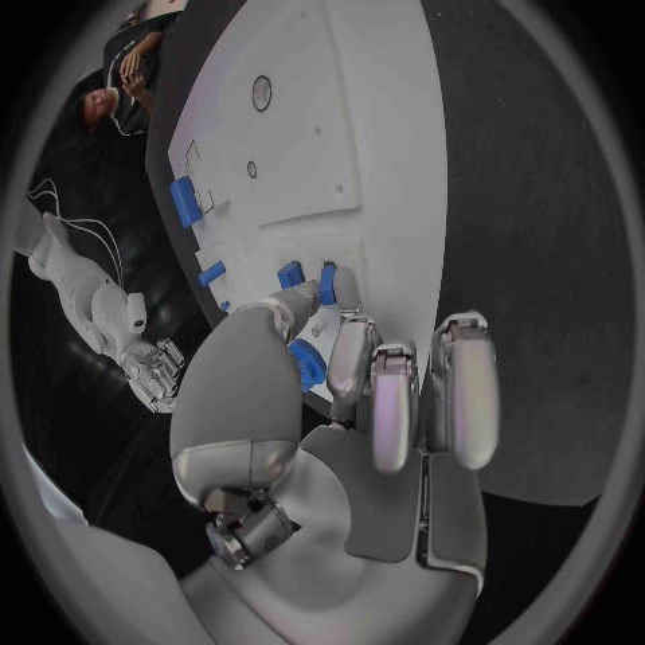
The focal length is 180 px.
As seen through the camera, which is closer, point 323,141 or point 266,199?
point 323,141

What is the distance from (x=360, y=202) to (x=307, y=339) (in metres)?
0.151

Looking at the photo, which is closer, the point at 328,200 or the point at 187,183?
the point at 328,200

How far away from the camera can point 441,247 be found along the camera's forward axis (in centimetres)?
9.1

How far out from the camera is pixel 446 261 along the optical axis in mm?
93

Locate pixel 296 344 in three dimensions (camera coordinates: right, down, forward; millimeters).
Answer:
(-36, 22, 223)

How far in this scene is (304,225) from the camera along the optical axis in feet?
0.453

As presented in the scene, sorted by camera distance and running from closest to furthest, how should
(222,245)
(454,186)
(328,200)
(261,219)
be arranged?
1. (454,186)
2. (328,200)
3. (261,219)
4. (222,245)

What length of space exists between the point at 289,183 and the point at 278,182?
1.1 cm

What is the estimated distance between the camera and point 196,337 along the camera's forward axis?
1.005 metres

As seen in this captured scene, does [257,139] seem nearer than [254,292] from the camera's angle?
Yes

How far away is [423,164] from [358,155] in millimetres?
38

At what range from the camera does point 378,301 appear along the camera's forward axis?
136 millimetres

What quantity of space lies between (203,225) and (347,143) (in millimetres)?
258

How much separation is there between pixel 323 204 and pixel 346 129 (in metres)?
0.042

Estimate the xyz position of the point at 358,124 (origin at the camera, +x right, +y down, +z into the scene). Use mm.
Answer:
(19, -90, 79)

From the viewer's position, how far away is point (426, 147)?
68 millimetres

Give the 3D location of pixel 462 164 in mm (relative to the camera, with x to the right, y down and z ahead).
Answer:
(70, -64, 63)

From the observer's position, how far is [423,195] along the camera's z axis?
8.2 cm

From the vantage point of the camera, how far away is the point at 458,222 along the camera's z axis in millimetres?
78

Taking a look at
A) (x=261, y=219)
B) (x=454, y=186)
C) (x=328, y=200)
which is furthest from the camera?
(x=261, y=219)

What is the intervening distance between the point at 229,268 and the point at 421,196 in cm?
23.6

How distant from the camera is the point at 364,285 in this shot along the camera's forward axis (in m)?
0.131
